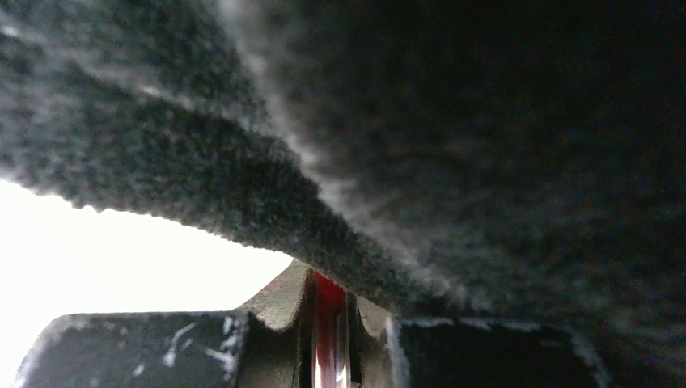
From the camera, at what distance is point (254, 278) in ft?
0.547

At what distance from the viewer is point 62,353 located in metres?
0.033

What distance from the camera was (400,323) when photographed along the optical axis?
0.035 m

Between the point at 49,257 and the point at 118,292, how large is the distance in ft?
0.123

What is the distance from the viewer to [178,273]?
168 millimetres

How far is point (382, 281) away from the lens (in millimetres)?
65

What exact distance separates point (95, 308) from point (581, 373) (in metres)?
0.207

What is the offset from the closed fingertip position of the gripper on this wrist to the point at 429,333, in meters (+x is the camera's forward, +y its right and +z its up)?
(-0.115, 0.012, 0.007)

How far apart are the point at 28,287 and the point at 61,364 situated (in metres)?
0.195

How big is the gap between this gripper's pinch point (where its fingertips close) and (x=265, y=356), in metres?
0.111

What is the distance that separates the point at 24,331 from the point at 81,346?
0.207 m

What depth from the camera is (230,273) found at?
167 millimetres

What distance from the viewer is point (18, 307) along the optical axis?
6.89 inches

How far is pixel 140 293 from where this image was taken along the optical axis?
17.1 cm

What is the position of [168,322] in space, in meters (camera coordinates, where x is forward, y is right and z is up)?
(0.034, -0.017, -0.013)

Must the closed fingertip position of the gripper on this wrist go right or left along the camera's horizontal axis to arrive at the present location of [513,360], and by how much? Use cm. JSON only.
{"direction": "right", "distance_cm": 2.0}

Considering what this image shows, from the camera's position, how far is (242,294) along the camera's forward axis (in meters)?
0.168

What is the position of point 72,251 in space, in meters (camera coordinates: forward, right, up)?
(0.169, -0.132, -0.027)

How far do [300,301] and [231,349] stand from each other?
4.7 cm

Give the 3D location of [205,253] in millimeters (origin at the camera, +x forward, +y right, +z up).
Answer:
(166, -66, -27)

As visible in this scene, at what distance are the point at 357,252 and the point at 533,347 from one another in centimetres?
3.3
